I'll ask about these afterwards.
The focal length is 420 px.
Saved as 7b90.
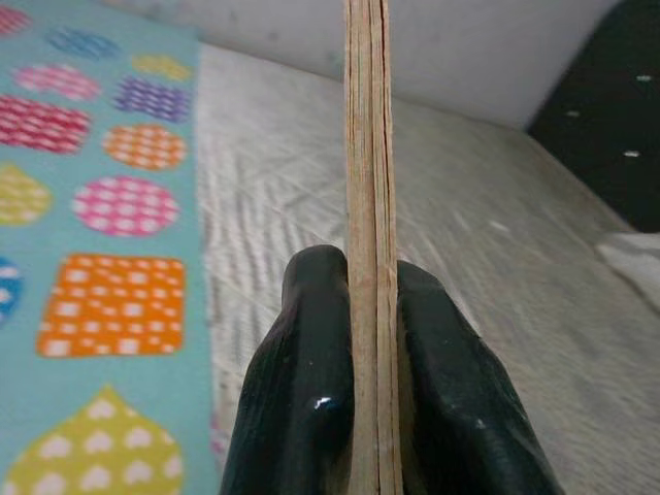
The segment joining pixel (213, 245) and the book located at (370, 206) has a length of 534 millimetres.
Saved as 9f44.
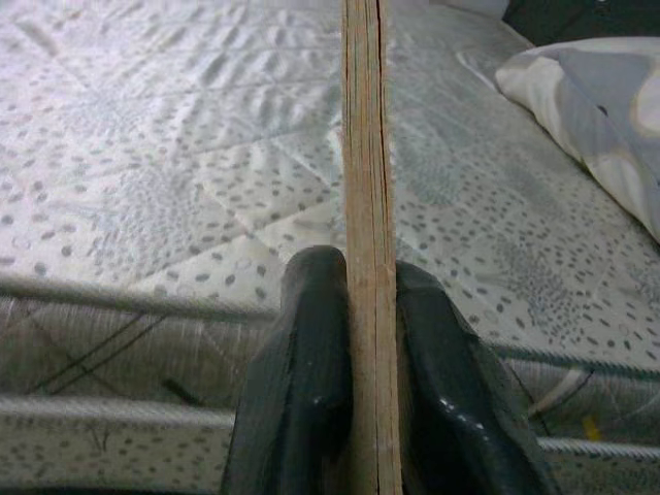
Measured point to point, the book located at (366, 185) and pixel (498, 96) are 787 millimetres apart.
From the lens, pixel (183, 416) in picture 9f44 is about 263 millimetres away.
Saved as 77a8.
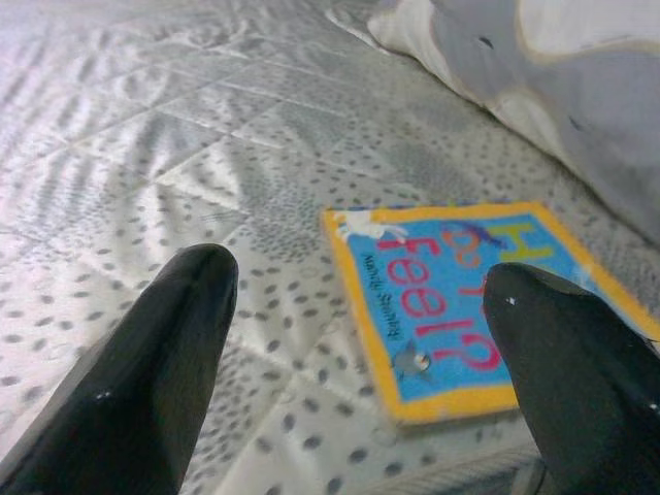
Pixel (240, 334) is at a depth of 243 millimetres.
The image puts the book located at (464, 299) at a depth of 271 millimetres.
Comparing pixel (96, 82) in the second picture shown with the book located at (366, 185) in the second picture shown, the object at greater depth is pixel (96, 82) in the second picture shown.
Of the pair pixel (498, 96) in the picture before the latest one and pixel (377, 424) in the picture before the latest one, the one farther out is pixel (498, 96) in the picture before the latest one.
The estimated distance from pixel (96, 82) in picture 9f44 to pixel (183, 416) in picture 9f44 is 332 millimetres.
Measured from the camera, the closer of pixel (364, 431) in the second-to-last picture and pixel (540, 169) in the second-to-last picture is pixel (364, 431) in the second-to-last picture.
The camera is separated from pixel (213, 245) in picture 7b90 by 590 millimetres.
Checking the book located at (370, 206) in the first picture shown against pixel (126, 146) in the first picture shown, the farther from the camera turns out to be pixel (126, 146) in the first picture shown.
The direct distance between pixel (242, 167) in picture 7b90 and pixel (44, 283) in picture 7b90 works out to 386 millimetres.
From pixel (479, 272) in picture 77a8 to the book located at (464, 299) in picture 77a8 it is 31 millimetres.
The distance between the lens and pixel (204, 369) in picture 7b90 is 446 millimetres.
